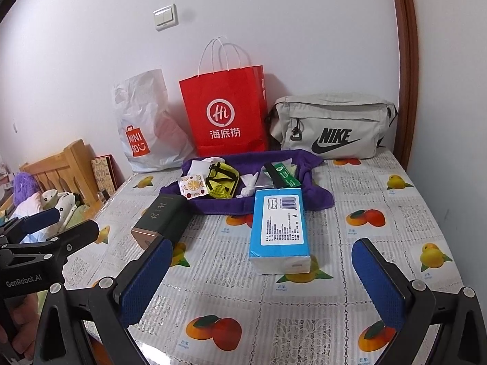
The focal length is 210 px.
Question: If a list named the blue tissue pack as the bulky one and the grey Nike pouch as the compact one, would the list contain an error?
Answer: Yes

Question: Were the two exactly the same model, which would appear tinier in this gripper's view, the blue tissue pack or the grey Nike pouch?
Answer: The grey Nike pouch

Question: If the blue tissue pack and the grey Nike pouch were lined up directly in front of the lens without changing how far each is from it, which would stay fully visible, the grey Nike pouch or the blue tissue pack?
Answer: The blue tissue pack

Question: Is it a mistake to try to cover the grey Nike pouch with a cloth cut exactly to the outline of the blue tissue pack?
Answer: Yes

